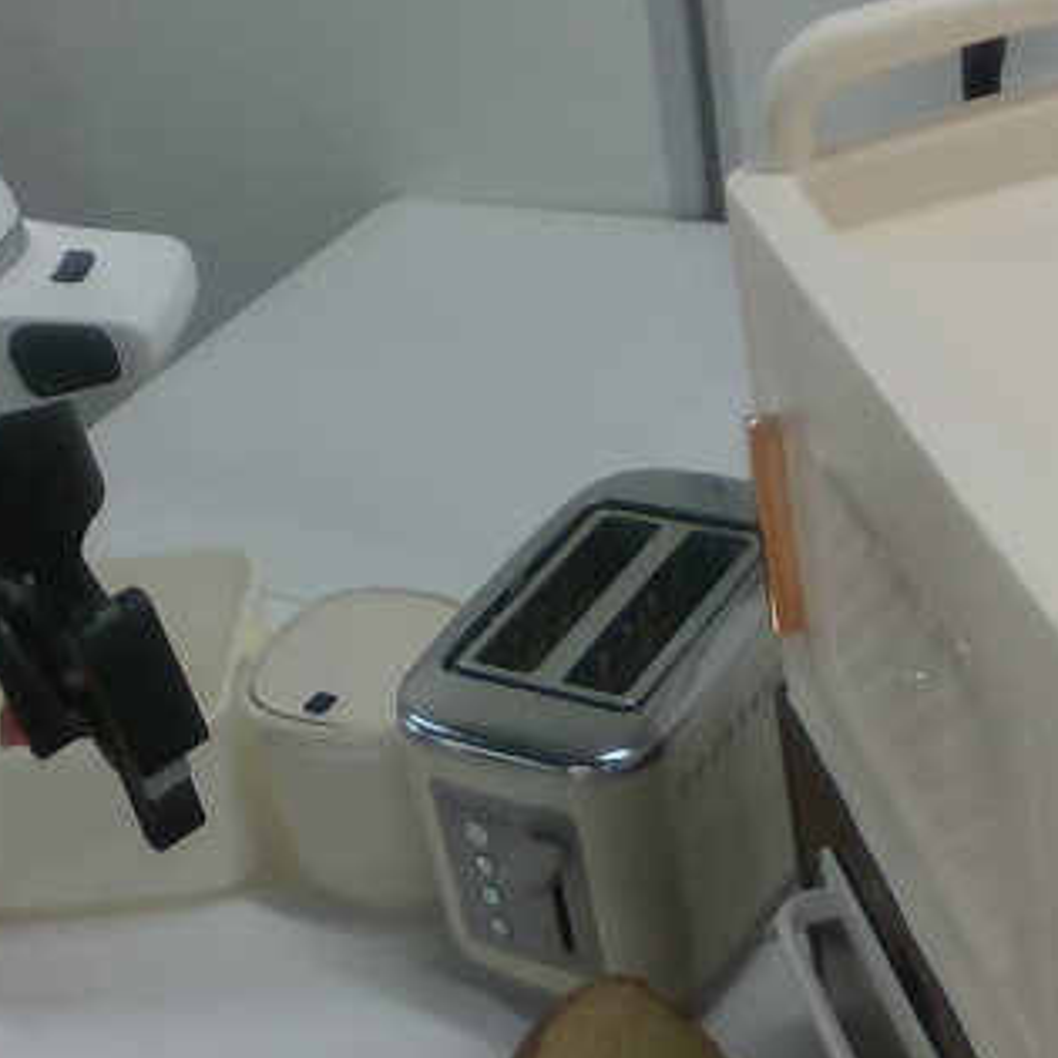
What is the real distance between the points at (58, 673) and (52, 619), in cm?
2.4
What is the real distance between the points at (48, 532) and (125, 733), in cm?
6.9
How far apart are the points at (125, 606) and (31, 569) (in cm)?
3.5
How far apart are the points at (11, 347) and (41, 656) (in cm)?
11.8
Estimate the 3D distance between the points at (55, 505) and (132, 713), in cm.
7.1
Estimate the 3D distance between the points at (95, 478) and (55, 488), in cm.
2.4
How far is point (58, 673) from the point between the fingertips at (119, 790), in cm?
8.2
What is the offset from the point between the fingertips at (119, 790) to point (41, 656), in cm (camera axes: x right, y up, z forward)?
-1.9, 5.1, -6.6
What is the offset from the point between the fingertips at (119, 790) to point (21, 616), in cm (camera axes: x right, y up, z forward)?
-2.6, 6.5, -6.2
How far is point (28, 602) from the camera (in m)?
0.666
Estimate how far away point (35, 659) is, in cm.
67.5
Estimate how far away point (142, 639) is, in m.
0.645
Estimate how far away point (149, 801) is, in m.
0.688
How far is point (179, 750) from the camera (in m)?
0.660
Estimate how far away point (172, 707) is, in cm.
66.1
